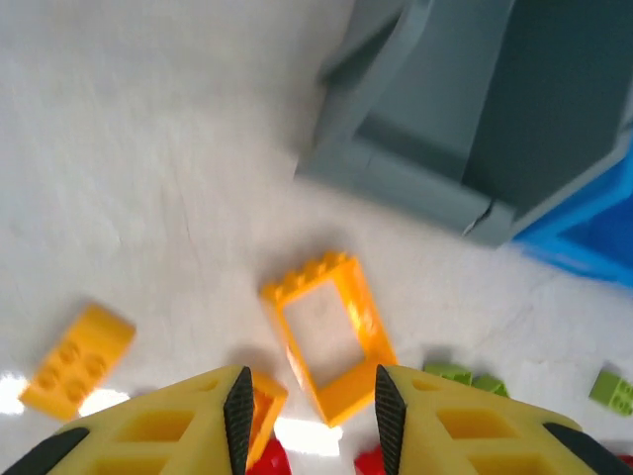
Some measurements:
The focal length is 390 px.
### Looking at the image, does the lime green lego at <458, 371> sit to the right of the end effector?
Yep

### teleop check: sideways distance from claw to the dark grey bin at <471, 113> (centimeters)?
About 13.0 cm to the right, I think.

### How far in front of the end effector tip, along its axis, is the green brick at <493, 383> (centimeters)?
Roughly 16.6 cm ahead of the tips.

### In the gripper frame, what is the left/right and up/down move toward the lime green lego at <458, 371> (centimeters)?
Move 11.6 cm to the right and 15.6 cm down.

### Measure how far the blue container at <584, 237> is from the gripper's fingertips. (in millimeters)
The blue container at <584, 237> is 379 mm away.

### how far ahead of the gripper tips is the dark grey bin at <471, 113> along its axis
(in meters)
0.257 m along the approach axis.

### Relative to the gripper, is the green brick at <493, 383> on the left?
Nope

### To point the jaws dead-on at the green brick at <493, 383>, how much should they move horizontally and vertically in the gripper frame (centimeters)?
To line the gripper up with the green brick at <493, 383> in its own frame, it should move 15.1 cm to the right and 17.6 cm down.

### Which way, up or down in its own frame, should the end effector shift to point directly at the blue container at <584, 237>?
In the gripper frame, pointing straight at the blue container at <584, 237> requires the gripper to move down.

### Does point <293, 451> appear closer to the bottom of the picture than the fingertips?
Yep.

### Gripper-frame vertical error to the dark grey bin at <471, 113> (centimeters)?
The gripper's vertical error to the dark grey bin at <471, 113>, expressed in its own frame, is 2.7 cm up.

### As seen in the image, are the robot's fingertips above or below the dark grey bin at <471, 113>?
In the image, the robot's fingertips are below the dark grey bin at <471, 113>.

